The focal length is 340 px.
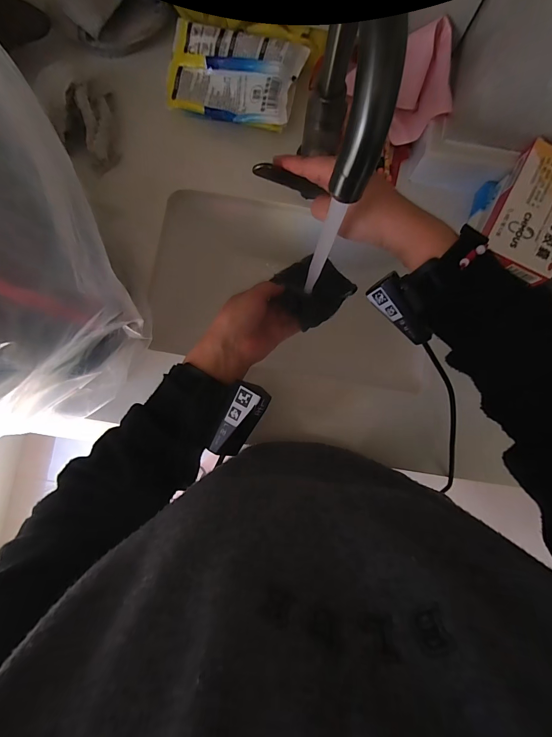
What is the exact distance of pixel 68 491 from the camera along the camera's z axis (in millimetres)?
282

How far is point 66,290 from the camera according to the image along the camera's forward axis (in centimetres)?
19.8

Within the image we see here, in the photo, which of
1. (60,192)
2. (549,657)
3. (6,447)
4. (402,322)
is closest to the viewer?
(549,657)

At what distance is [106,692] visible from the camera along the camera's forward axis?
130 mm

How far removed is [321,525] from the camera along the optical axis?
0.211 metres

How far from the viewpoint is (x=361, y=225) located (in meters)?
0.274

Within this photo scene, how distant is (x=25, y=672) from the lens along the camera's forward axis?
0.138 meters

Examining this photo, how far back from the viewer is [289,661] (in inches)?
5.61

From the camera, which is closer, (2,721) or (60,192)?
(2,721)

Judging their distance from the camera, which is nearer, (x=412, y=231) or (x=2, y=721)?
(x=2, y=721)

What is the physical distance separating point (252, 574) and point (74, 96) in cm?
48.1

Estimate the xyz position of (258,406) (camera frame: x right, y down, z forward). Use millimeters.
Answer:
(-16, 33, 299)

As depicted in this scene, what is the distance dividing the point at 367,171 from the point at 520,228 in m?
0.248

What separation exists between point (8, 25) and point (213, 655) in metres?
0.576

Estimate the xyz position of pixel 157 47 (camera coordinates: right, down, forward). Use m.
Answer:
(-0.144, -0.388, 0.411)

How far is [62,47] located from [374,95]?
44.0cm

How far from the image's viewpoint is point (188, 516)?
209 millimetres

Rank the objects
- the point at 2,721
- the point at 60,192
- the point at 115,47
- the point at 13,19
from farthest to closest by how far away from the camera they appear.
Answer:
the point at 115,47, the point at 13,19, the point at 60,192, the point at 2,721

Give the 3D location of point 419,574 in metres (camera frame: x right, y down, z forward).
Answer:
(0.073, 0.105, 0.176)

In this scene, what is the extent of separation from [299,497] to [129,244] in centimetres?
33.5

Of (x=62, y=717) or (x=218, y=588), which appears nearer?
(x=62, y=717)

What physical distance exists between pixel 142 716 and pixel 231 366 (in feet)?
0.773

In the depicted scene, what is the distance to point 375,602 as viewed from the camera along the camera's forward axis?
17.4 cm
